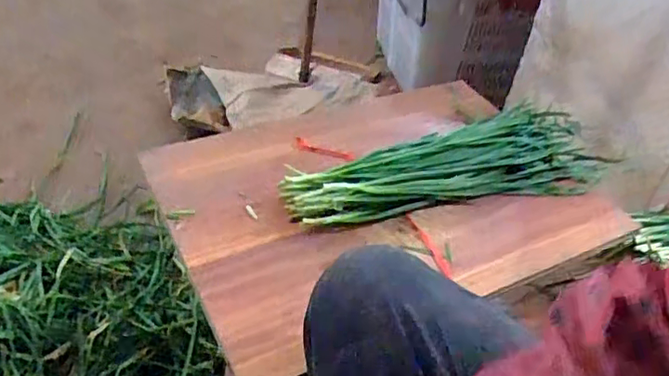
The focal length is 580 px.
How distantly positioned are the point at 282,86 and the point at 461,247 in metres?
0.749

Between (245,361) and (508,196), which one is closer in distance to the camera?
(245,361)

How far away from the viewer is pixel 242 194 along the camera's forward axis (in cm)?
72.2

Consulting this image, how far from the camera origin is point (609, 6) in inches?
39.93

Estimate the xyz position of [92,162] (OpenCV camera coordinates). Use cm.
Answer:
(-51.1, -5.4, 122.3)

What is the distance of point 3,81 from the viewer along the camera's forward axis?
115.7 cm

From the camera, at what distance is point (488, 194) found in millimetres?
748

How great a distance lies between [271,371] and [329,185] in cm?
22.1

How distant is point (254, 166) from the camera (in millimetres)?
771

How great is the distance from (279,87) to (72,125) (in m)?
0.438

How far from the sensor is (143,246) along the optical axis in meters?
1.044

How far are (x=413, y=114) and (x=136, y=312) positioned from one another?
0.494 m

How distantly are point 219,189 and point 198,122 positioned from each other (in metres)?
0.582

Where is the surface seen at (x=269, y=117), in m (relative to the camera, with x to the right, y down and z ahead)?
(-0.146, -0.158, 1.307)

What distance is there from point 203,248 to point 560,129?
554 mm

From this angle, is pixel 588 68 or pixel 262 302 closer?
pixel 262 302

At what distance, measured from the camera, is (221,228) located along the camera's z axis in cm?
66.7

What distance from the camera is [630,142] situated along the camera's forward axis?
0.902 meters

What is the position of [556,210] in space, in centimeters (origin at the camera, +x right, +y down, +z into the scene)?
(29.0, 3.0, 75.9)

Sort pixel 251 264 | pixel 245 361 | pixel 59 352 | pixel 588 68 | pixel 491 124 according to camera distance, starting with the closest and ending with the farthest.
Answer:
pixel 245 361 → pixel 251 264 → pixel 59 352 → pixel 491 124 → pixel 588 68

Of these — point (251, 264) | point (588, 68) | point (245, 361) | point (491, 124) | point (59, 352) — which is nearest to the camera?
point (245, 361)

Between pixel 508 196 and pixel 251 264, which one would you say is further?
pixel 508 196

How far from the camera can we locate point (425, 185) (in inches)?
28.26
